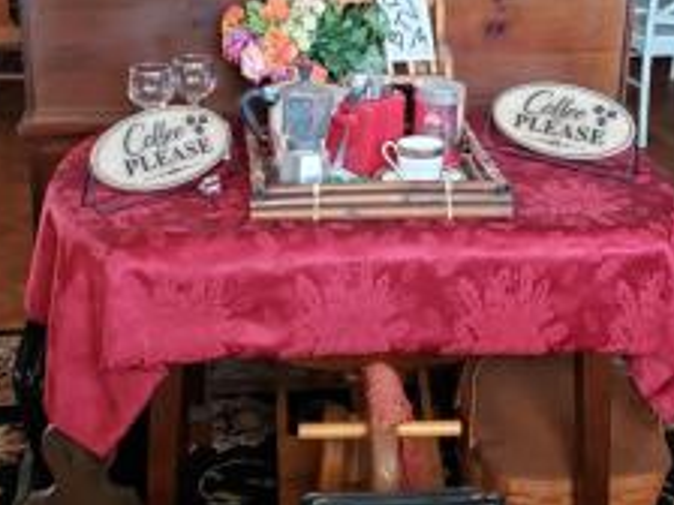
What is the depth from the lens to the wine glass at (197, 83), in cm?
216.4
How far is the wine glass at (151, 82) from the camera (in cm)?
214.1
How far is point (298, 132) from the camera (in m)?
1.890
